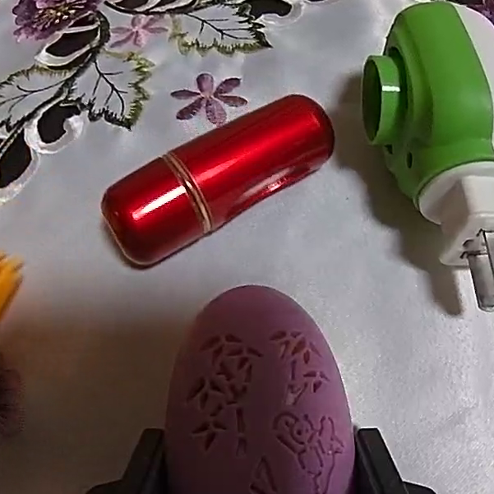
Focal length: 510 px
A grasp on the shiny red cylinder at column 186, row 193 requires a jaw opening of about 2.5 cm.
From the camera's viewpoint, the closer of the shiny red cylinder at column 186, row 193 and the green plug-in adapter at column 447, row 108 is the green plug-in adapter.
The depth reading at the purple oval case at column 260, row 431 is 9.9 cm.
